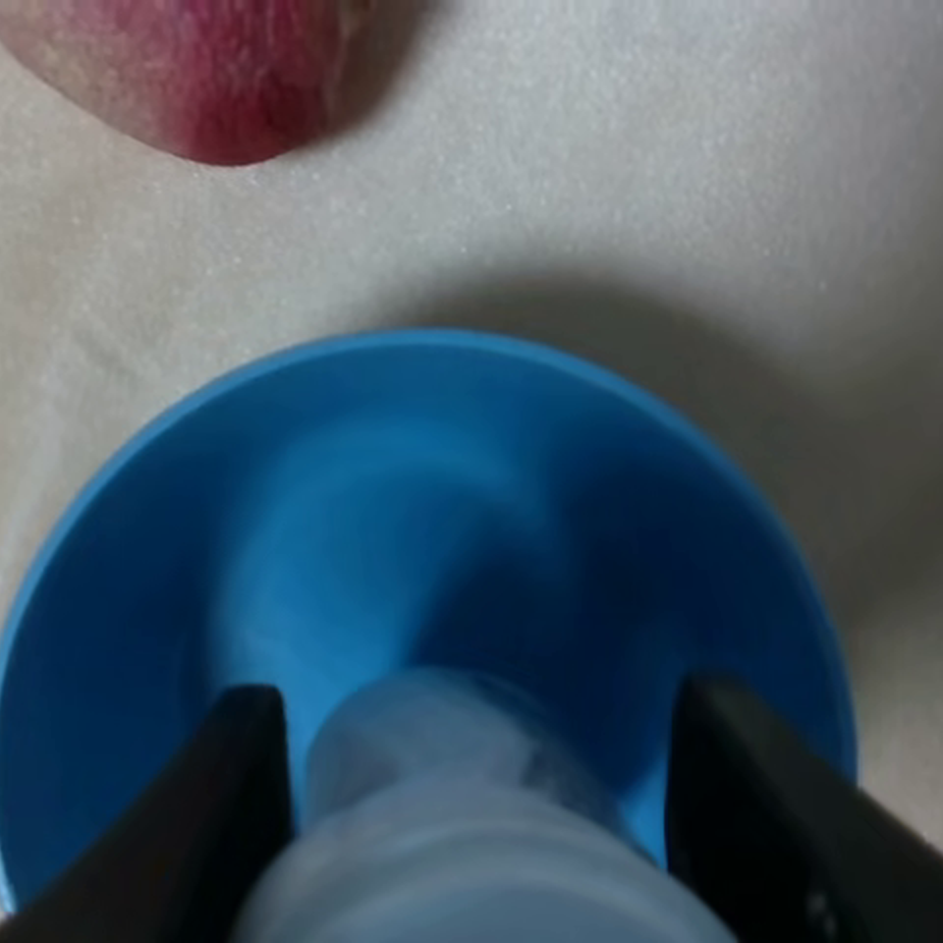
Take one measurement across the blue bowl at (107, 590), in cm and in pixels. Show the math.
True span ~ 10.3 cm
Edge pixels: (0, 636), (808, 578)
Span in pixels = sqrt((808 - 0)**2 + (636 - 578)**2) = 810 px
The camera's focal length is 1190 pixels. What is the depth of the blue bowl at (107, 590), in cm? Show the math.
Depth = focal length * true span / span in pixels = 1190 * 10.3 / 810 = 15.1 cm
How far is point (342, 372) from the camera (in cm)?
16.4
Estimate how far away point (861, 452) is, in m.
0.204
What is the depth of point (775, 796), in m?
0.094
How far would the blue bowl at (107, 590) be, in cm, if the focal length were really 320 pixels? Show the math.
Depth = focal length * true span / span in pixels = 320 * 10.3 / 810 = 4.1 cm
